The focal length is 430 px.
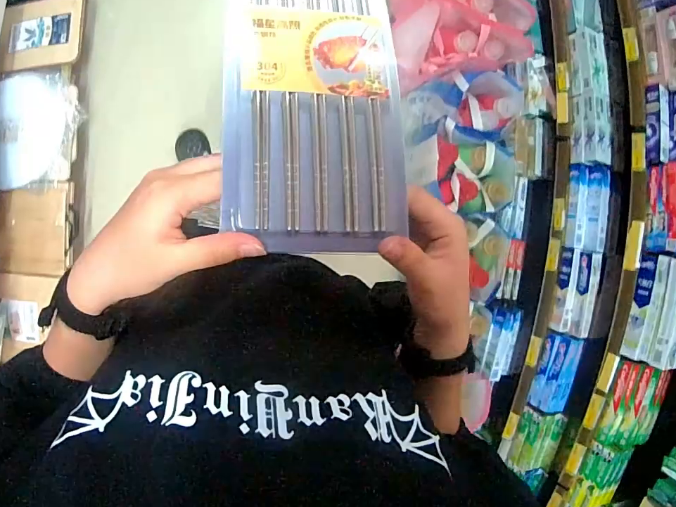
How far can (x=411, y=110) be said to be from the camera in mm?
1352

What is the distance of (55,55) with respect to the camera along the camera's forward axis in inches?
38.63

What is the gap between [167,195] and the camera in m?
0.23

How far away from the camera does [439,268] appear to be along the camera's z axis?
273mm

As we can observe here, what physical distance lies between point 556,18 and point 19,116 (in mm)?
1661

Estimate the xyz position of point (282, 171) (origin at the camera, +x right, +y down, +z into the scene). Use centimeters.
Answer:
(-3.2, -4.9, 25.1)

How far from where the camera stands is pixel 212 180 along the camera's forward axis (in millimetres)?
238

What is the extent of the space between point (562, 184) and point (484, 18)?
53.7 cm

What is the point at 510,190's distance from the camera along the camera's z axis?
1.27m

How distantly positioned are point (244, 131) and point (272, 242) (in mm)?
69

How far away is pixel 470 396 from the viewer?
134.0cm

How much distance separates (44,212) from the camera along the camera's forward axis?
3.312ft

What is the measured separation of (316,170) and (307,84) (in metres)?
0.06

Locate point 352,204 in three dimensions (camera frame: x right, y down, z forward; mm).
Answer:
(9, -29, 261)

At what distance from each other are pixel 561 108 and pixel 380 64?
1093 millimetres

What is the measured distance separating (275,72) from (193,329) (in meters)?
0.18

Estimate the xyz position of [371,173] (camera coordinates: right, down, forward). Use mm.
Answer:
(22, -49, 265)

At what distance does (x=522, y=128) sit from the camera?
1278 millimetres
